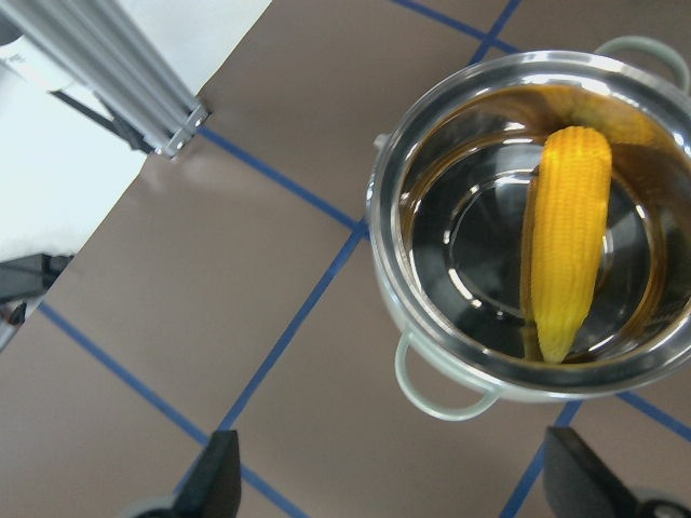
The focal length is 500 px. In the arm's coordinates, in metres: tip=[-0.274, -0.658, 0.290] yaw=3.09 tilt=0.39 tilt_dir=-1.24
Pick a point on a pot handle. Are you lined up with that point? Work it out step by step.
Pot handle: at (443, 412)
Where the gripper would land: (415, 409)
Offset right in the image: about 0.021 m
Offset up in the image: about 0.001 m
Image right, in the arm's axes = (cos(yaw), sin(yaw)) = (cos(3.09), sin(3.09)) = (-0.999, 0.052)
Image up, in the arm's axes = (-sin(yaw), cos(yaw)) = (-0.052, -0.999)
Move = offset right * image right + offset up * image up = 0.021 * (-0.999, 0.052) + 0.001 * (-0.052, -0.999) = (-0.021, 0.000) m
New position = tip + move = (-0.274, -0.658) + (-0.021, 0.000) = (-0.295, -0.658) m
Distance to move = sqrt((-0.021)^2 + 0.000^2) = 0.021 m
Lined up (within 0.02 m)? 0.021 >= 0.02, so no
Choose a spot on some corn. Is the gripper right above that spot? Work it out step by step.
Corn: at (572, 196)
Where the gripper would land: (415, 409)
Offset right in the image: about 0.124 m
Offset up in the image: about 0.152 m
Image right, in the arm's axes = (cos(yaw), sin(yaw)) = (cos(3.09), sin(3.09)) = (-0.999, 0.052)
Image up, in the arm's axes = (-sin(yaw), cos(yaw)) = (-0.052, -0.999)
Move = offset right * image right + offset up * image up = 0.124 * (-0.999, 0.052) + 0.152 * (-0.052, -0.999) = (-0.132, -0.145) m
New position = tip + move = (-0.274, -0.658) + (-0.132, -0.145) = (-0.406, -0.803) m
Distance to move = sqrt((-0.132)^2 + (-0.145)^2) = 0.196 m
Lined up (within 0.02 m)? 0.196 >= 0.02, so no
